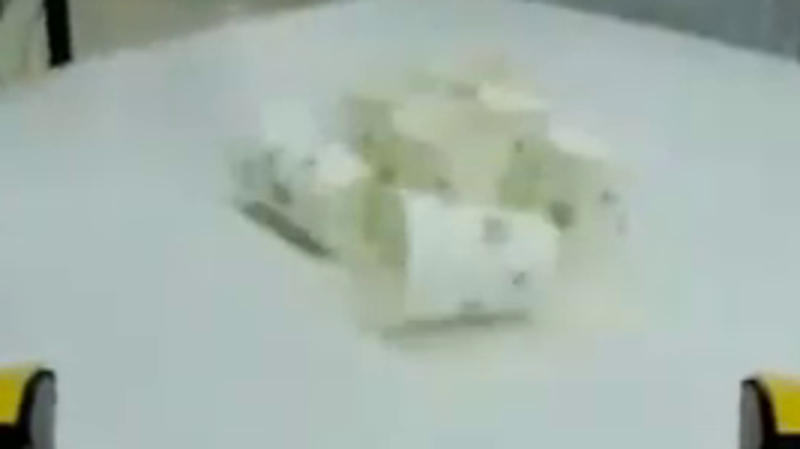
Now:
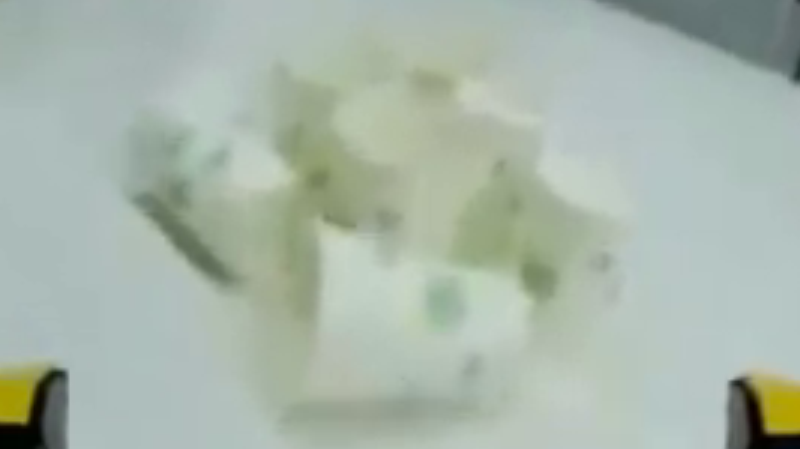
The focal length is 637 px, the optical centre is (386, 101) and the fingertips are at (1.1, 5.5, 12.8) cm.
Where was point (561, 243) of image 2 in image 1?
[574, 188]
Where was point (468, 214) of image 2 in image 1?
[504, 177]
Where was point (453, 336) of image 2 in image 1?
[504, 256]
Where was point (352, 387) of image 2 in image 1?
[433, 308]
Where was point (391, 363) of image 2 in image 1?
[460, 286]
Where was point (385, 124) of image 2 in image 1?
[429, 120]
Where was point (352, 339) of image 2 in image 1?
[431, 273]
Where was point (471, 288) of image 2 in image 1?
[512, 223]
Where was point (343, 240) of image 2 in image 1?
[418, 200]
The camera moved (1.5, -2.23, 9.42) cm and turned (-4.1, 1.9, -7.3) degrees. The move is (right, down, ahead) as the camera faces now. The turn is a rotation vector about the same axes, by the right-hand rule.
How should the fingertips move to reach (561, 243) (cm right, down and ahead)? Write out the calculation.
In image 1: (574, 188)
Lens distortion: small
With the camera's turn undone = (574, 188) rotated by (4.1, -1.9, 7.3) degrees = (540, 163)
Disparity in y = 163 - 243 = -80 px
Pixels from centre = 163 - 101 = 62 px
Depth = (focal length · move down - pixels from centre · move ahead) / disparity = (637 · (-2.23) - 62 · 9.42) / (-80) = (-1420.51 - 584.04) / (-80) = -2004.55 / (-80) = 25.1 cm
Right of the camera ≈ 7.2 cm
Down from the camera ≈ 5.9 cm
Offset = (right, down, depth) - fingertips = (7.2, 5.9, 25.1) - (1.1, 5.5, 12.8) = (6.1, 0.4, 12.3) cm
Between the fingers? no
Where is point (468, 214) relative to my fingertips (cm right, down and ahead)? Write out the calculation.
In image 1: (504, 177)
Lens distortion: small
With the camera's turn undone = (504, 177) rotated by (4.1, -1.9, 7.3) degrees = (474, 144)
Disparity in y = 144 - 214 = -70 px
Pixels from centre = 144 - 101 = 43 px
Depth = (focal length · move down - pixels from centre · move ahead) / disparity = (637 · (-2.23) - 43 · 9.42) / (-70) = (-1420.51 - 405.06) / (-70) = -1825.57 / (-70) = 26.1 cm
Right of the camera = (x - centre x) · depth / focal length = (468 - 386) · 26.1 / 637 = 3.4 cm
Down from the camera = (y - centre y) · depth / focal length = (214 - 101) · 26.1 / 637 = 4.6 cm
Offset = (right, down, depth) - fingertips = (3.4, 4.6, 26.1) - (1.1, 5.5, 12.8) = (2.3, -0.9, 13.3) cm
Between the fingers? no
